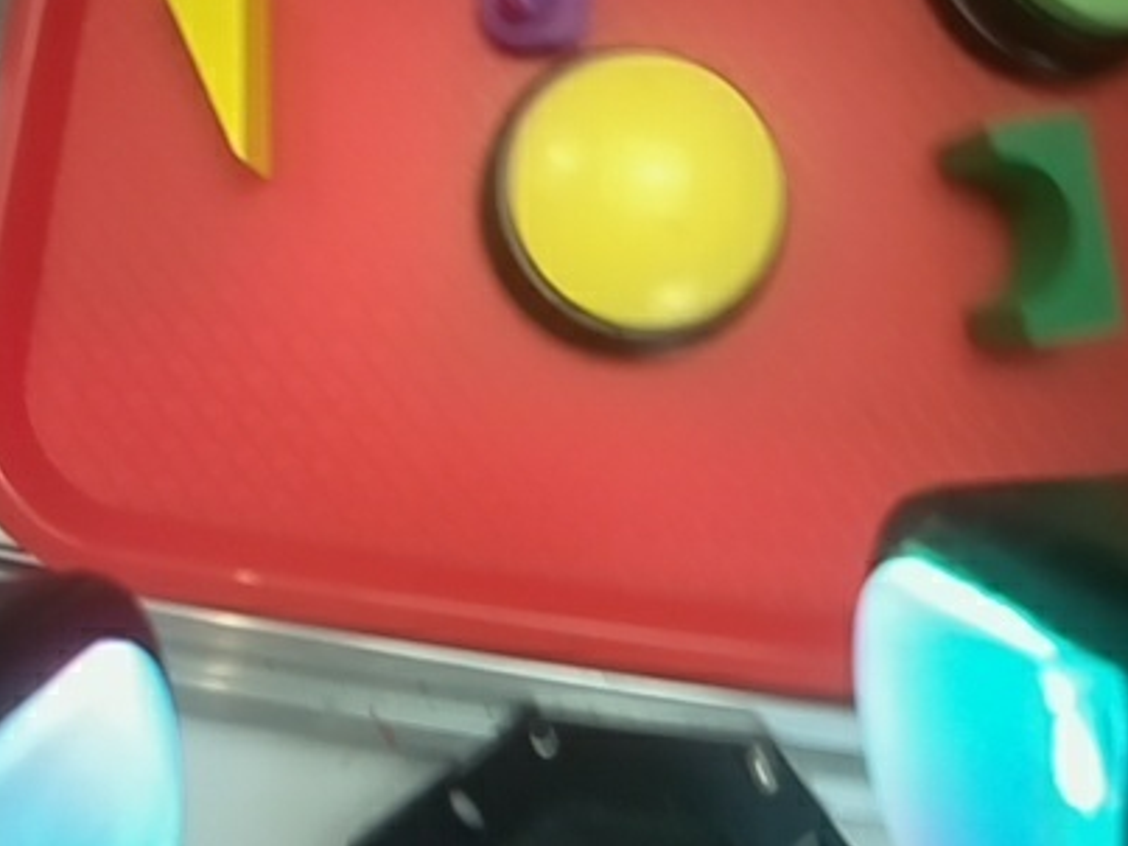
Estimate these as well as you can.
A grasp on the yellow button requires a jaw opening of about 7.6 cm.
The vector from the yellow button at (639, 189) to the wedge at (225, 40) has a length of 11.6 cm.
